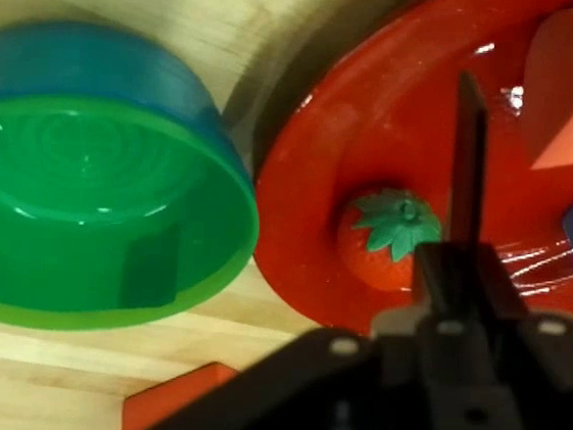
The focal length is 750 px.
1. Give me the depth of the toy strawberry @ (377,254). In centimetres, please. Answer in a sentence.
Measured from the camera, the toy strawberry @ (377,254) is 34.8 cm away.
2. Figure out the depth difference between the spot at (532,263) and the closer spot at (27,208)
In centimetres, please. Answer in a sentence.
The difference in camera distance, the spot at (532,263) minus the spot at (27,208), is 8.8 cm.
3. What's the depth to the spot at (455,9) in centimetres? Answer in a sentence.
The distance from the camera to the spot at (455,9) is 23.1 cm.
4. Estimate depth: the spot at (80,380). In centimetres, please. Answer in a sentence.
The distance between the lens and the spot at (80,380) is 43.4 cm.
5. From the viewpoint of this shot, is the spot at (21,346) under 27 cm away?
No.
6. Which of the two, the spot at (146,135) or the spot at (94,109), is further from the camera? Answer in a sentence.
Of the spot at (146,135) and the spot at (94,109), the more remote from the camera is the spot at (146,135).
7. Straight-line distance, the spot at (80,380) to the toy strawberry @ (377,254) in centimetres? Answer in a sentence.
Between the spot at (80,380) and the toy strawberry @ (377,254), the distance is 19.7 cm.
